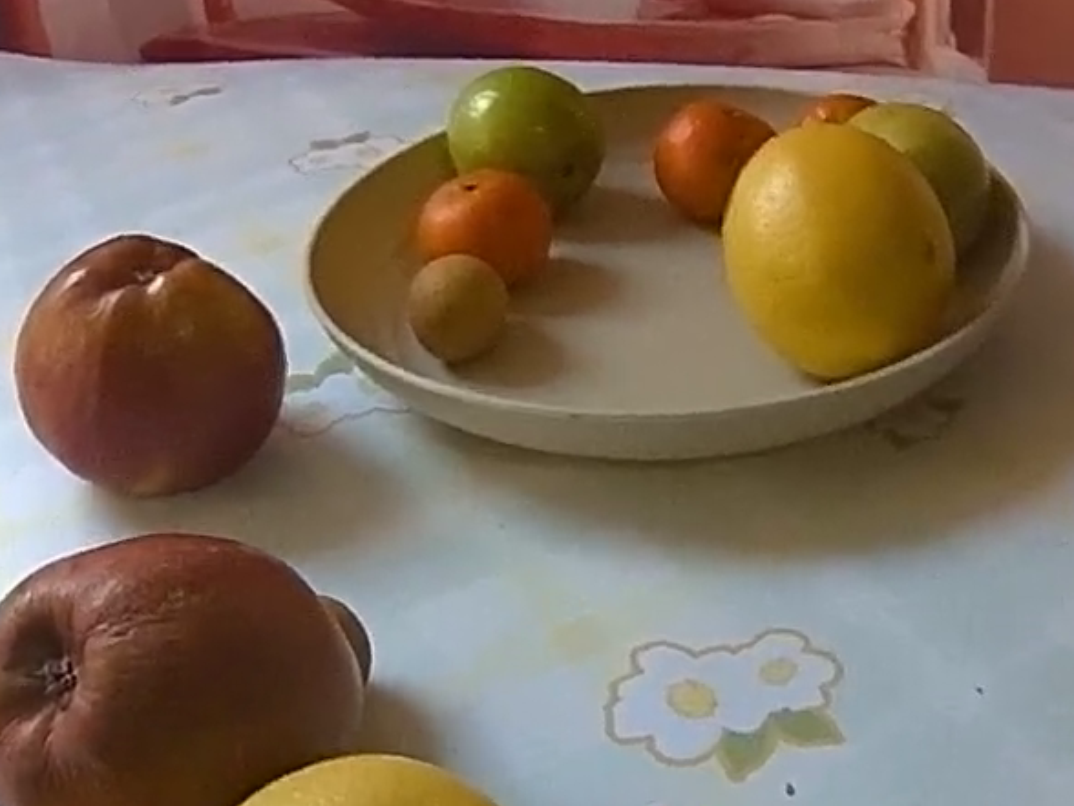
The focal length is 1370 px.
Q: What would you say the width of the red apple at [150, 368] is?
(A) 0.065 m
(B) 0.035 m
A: A
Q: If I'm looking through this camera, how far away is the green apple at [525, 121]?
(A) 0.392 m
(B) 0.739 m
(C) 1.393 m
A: A
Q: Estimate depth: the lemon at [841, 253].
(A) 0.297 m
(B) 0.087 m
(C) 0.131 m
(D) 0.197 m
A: A
